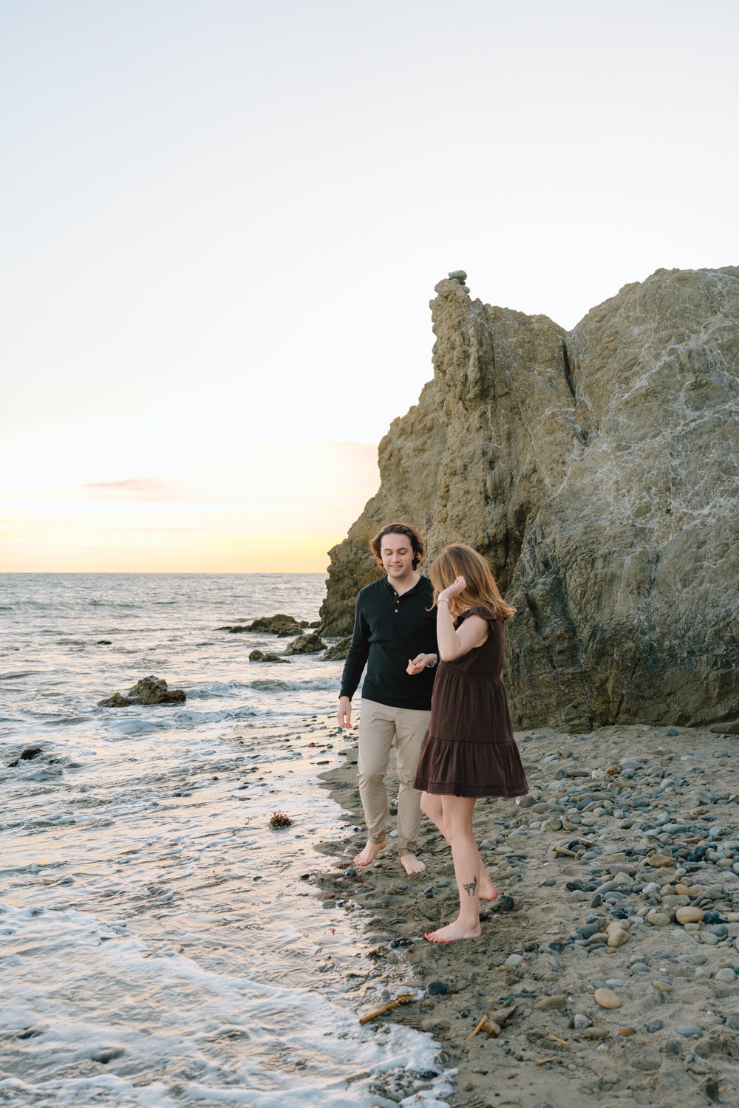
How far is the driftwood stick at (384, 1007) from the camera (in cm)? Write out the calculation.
Opposite edges: (359, 1021), (413, 994)
Physical span ~ 30.5 cm
Apparent span = sqrt((413 - 359)**2 + (1021 - 994)**2) = 60 px
Focal length ~ 810 px
Distance = focal length * physical span / apparent span = 810 * 30.5 / 60 = 411.8 cm
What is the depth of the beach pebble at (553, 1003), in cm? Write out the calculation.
Opposite edges: (534, 1005), (567, 1000)
Physical span ~ 15.4 cm
Apparent span = sqrt((567 - 534)**2 + (1005 - 1000)**2) = 33 px
Distance = focal length * physical span / apparent span = 810 * 15.4 / 33 = 378.0 cm
